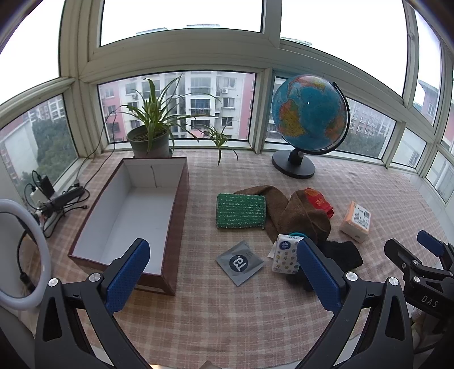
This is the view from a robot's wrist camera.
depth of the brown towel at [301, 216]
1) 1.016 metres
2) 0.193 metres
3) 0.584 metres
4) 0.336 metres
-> 4
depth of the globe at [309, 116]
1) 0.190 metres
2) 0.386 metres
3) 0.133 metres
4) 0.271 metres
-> 2
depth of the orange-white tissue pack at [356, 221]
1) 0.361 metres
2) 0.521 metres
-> 1
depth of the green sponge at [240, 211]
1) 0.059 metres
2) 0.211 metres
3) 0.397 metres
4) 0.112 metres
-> 3
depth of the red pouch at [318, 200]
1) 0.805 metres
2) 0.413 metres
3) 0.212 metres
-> 2
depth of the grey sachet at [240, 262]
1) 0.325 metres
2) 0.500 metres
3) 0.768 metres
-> 1
